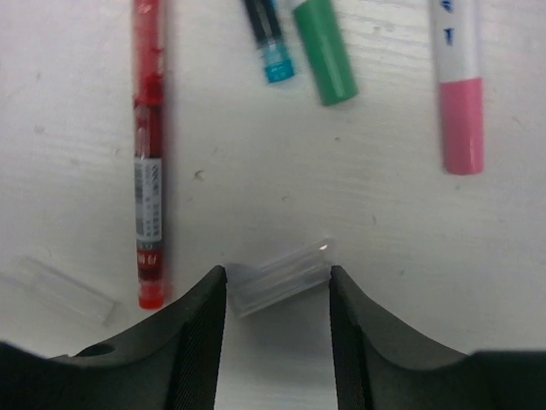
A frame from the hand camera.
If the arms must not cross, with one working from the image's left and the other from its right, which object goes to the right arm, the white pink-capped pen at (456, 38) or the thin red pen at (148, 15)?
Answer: the white pink-capped pen
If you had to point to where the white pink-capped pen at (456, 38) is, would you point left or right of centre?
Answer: right
